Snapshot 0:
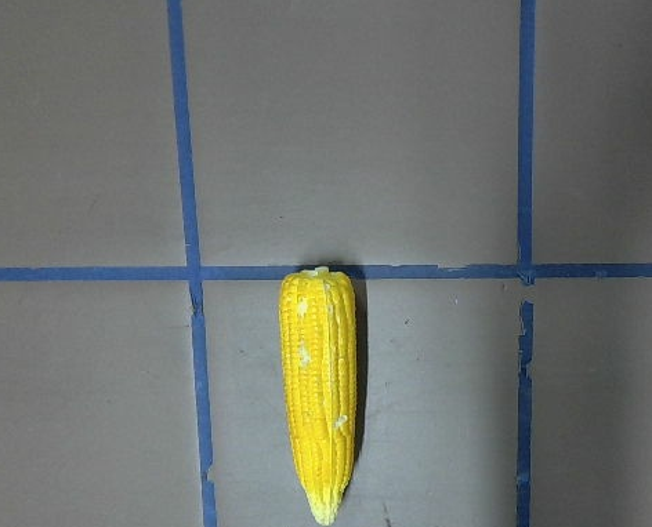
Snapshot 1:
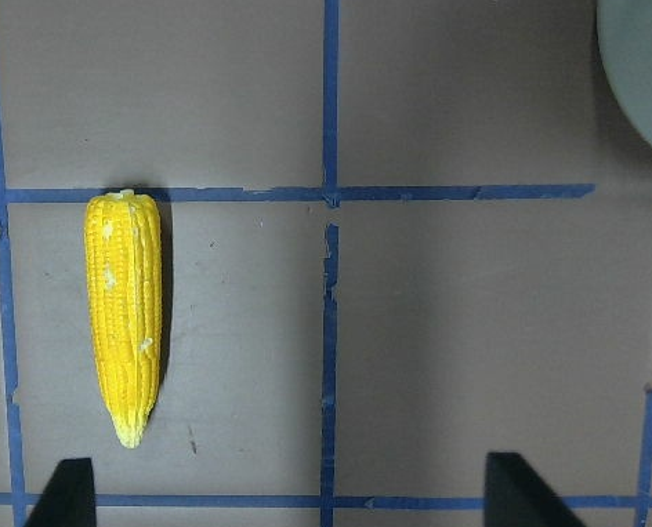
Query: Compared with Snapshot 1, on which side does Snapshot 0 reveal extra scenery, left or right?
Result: left
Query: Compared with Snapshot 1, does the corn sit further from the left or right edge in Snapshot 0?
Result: left
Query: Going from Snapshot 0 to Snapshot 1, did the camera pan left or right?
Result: right
